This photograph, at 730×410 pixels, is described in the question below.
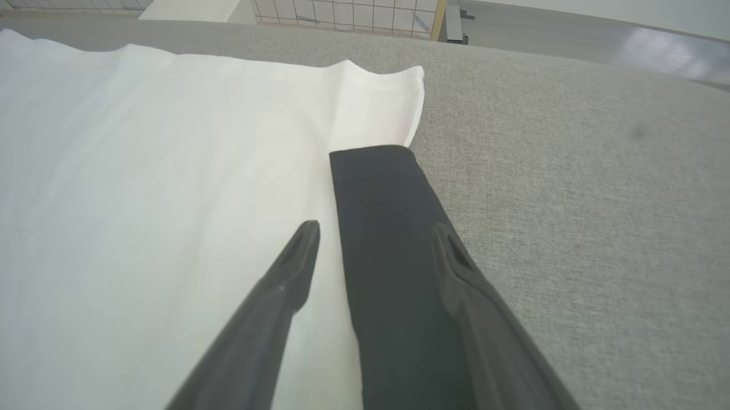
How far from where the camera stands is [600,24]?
714 millimetres

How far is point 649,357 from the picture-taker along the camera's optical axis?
122 millimetres

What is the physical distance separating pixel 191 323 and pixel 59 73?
0.231 m

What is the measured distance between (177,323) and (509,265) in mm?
157

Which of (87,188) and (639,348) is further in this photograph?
(87,188)

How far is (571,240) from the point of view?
0.147 metres

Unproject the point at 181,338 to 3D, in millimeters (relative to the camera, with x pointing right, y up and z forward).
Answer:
(-79, -58, 118)

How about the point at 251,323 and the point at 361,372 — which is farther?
the point at 361,372

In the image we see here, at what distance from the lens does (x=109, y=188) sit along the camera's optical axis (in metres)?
0.150

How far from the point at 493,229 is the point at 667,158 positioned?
14.5cm

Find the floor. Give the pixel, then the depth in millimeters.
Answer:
(668, 52), 741 millimeters

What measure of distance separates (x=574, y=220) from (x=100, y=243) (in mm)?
250

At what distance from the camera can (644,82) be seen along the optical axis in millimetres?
217

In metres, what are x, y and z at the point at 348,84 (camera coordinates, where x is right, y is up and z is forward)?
(-0.011, 0.082, 0.191)

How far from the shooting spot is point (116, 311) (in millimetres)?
122

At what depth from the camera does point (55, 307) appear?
122mm

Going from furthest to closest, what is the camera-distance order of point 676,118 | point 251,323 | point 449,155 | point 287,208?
point 676,118
point 449,155
point 287,208
point 251,323

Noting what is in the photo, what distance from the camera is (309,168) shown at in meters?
0.160
